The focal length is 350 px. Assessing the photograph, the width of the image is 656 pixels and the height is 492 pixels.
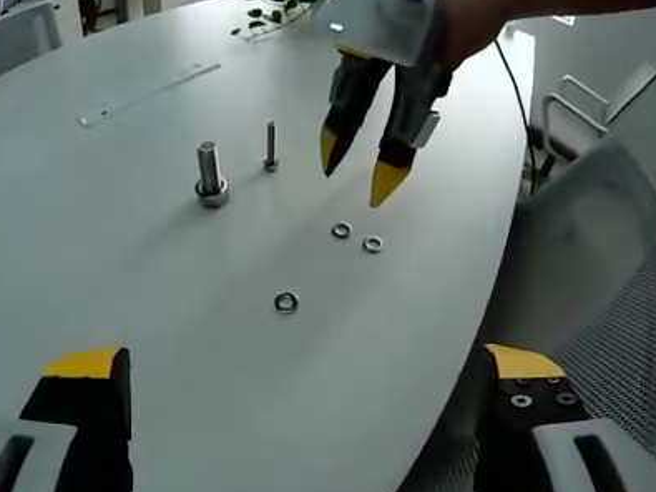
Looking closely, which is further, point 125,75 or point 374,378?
point 125,75

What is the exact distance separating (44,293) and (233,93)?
411mm

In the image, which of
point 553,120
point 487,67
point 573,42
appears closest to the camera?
point 487,67

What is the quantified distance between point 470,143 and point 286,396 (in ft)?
1.442

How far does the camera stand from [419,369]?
25.6 cm

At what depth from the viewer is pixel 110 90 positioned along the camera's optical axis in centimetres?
49.3

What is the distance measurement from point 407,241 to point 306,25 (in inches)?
30.98

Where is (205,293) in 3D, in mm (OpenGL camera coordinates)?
(-100, -41, -275)

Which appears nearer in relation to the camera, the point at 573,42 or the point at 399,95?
the point at 399,95

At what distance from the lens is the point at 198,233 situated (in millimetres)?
315

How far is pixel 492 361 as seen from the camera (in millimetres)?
101

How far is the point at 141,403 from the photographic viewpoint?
207 millimetres

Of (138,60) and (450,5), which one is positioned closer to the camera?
(450,5)

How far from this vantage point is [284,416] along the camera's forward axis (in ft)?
0.726

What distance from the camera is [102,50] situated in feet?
2.094

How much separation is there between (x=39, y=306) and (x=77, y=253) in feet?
0.222

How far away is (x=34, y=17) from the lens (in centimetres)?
57.4

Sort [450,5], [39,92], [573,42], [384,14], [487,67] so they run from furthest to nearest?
[573,42]
[487,67]
[39,92]
[450,5]
[384,14]

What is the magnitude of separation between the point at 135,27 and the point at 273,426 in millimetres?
1089

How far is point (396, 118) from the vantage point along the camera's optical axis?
0.822ft

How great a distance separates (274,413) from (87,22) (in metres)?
2.931

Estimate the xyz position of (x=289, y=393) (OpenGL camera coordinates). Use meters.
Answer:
(-0.025, -0.104, -0.233)

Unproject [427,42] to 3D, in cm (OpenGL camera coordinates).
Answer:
(7.0, 13.3, -20.1)
